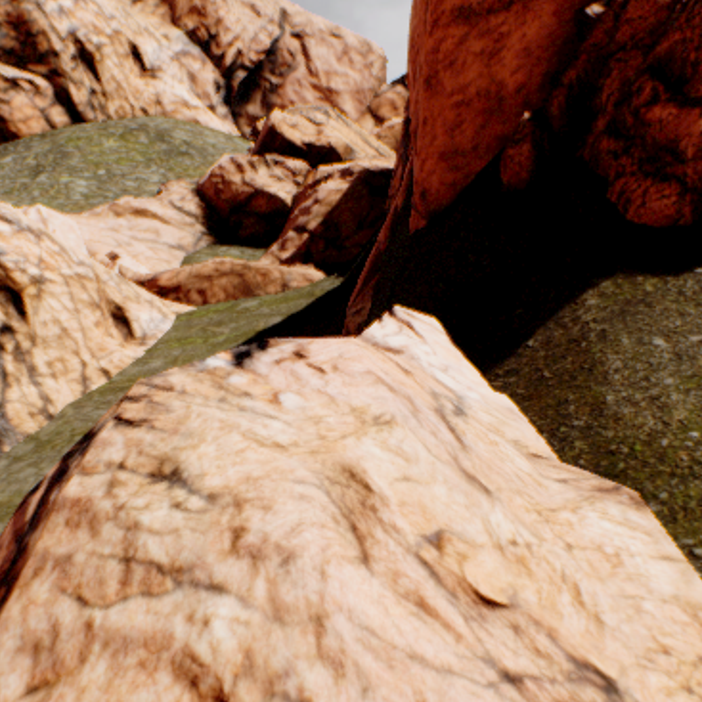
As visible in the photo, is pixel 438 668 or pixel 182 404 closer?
pixel 438 668

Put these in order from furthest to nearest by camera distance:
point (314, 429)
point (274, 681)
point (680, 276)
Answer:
point (680, 276), point (314, 429), point (274, 681)

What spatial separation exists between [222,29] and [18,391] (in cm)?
6727

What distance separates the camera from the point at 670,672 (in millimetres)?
2890

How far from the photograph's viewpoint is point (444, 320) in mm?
7369

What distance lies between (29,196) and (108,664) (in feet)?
137

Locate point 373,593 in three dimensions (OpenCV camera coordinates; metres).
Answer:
(0.09, 1.01, 2.41)

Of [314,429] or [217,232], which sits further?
[217,232]

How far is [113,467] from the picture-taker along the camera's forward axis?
9.64 ft

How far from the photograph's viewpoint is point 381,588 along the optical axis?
97.0 inches

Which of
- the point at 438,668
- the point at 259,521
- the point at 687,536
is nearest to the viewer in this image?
the point at 438,668

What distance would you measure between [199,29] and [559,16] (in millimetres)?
73072

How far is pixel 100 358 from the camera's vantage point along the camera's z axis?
730 inches

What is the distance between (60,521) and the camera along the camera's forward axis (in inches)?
106

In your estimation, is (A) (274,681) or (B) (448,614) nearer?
(A) (274,681)

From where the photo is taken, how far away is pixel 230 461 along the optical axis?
9.55 feet

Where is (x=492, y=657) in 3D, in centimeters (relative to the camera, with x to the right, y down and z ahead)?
(61, 133, 249)

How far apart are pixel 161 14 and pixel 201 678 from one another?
82.3m

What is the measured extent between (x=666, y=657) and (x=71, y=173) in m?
46.3

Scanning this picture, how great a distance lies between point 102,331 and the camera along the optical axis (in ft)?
63.0

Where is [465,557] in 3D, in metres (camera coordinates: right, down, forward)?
(0.57, 1.04, 2.95)

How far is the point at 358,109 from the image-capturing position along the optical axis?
83.5 m

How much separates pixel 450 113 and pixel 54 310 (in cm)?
1287
